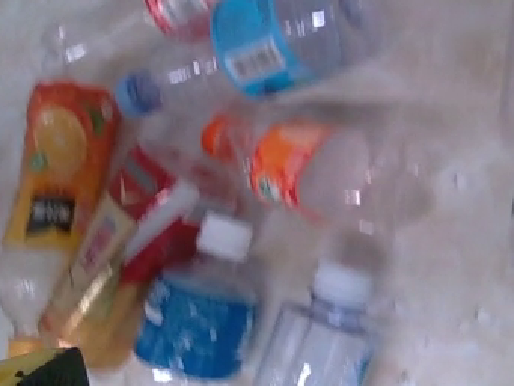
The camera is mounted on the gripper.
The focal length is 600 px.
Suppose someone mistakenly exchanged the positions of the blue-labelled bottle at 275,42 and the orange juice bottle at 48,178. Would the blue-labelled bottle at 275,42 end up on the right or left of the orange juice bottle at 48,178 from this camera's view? left
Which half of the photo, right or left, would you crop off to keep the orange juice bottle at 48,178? right
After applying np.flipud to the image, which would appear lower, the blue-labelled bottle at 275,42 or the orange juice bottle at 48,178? the blue-labelled bottle
